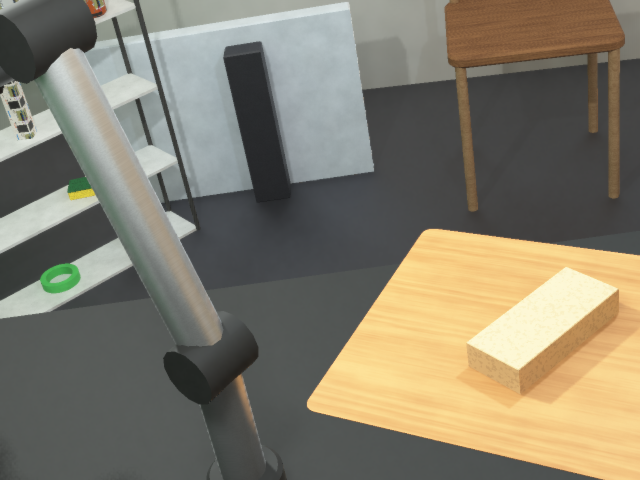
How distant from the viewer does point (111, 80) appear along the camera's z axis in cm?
284.0

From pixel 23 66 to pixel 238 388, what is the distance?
0.312 meters

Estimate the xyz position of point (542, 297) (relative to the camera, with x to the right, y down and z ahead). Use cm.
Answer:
(23.3, 6.0, 103.7)

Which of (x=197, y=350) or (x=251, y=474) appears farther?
(x=251, y=474)

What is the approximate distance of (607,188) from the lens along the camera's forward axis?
8.958ft

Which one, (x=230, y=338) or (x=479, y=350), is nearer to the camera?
(x=230, y=338)

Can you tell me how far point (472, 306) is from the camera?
1.096 meters

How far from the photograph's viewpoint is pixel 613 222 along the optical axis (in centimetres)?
259.1

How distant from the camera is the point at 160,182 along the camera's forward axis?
9.665ft

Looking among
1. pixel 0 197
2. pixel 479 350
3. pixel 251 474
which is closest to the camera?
pixel 251 474

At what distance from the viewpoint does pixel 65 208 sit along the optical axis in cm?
264.2

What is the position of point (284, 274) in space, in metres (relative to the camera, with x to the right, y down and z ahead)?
(-0.095, 0.092, 2.636)

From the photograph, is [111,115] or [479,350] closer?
[111,115]

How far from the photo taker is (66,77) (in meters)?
0.721

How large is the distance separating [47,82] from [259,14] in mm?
2750

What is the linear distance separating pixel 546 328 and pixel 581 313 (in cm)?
4.2

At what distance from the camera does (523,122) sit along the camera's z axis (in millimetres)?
3124

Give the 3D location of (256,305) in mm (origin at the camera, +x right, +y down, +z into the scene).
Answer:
(-75, 77, 1164)

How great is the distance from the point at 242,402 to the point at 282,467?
3.72 inches

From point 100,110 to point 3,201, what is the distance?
104.70 inches

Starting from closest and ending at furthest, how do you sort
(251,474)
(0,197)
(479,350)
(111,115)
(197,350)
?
(111,115) → (197,350) → (251,474) → (479,350) → (0,197)

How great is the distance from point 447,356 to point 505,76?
8.314ft

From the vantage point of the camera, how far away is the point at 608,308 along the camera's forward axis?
1029 mm
